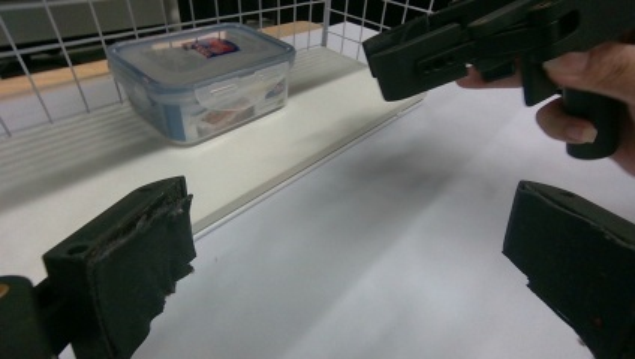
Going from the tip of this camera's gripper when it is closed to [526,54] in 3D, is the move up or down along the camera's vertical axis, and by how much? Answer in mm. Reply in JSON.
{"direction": "up", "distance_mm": 59}

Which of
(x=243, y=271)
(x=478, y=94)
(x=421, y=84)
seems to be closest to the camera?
(x=421, y=84)

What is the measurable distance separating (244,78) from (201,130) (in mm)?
50

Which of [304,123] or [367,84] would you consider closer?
[304,123]

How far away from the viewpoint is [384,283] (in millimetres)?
187

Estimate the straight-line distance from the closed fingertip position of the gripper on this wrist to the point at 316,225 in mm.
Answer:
105

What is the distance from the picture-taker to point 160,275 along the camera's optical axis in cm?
7.6

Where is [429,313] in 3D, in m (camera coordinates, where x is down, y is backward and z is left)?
(0.073, -0.176, -0.061)

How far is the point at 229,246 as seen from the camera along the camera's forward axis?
196 millimetres

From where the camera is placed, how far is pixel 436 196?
0.814 feet

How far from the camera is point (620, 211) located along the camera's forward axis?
10.01 inches

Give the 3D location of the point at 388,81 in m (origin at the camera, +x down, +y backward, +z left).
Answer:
(-0.046, -0.152, -0.033)

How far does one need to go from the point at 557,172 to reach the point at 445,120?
111 millimetres

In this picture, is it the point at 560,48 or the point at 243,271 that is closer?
the point at 560,48

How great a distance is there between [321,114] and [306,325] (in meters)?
0.19

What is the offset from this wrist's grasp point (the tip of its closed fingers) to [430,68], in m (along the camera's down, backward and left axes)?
(-0.058, -0.033, -0.041)

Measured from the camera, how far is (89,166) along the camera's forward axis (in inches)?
8.40

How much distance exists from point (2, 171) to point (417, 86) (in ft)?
0.83

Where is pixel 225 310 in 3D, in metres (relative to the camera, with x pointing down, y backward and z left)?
(0.067, -0.166, 0.047)

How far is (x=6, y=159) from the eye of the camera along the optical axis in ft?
0.69

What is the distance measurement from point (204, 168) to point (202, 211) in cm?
4.0

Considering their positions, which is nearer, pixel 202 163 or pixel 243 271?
pixel 243 271

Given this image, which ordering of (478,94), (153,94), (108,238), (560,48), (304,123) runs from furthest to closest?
(478,94) > (304,123) > (153,94) > (560,48) > (108,238)

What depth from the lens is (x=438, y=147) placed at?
299 mm

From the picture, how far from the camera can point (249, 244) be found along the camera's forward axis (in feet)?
0.65

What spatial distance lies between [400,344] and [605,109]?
0.16 meters

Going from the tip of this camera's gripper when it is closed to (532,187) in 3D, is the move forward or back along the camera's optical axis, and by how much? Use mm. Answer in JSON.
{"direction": "back", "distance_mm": 31}
